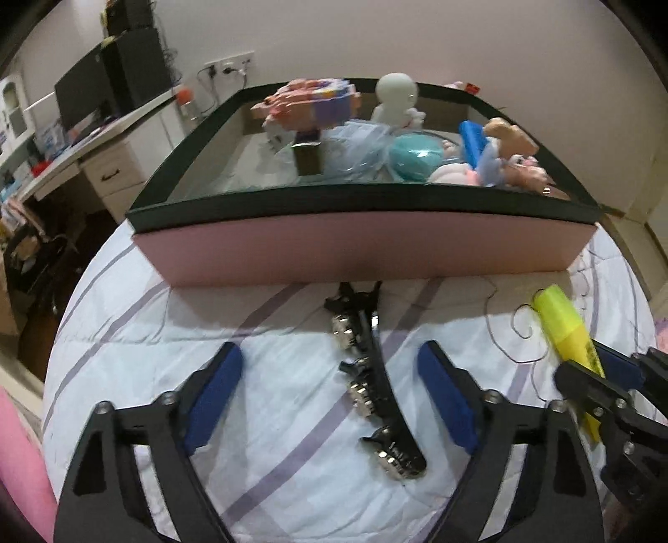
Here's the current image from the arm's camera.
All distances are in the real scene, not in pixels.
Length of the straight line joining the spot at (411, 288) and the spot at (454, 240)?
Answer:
1.4 inches
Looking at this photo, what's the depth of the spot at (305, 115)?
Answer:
4.6 inches
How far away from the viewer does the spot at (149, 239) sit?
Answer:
4.1 inches
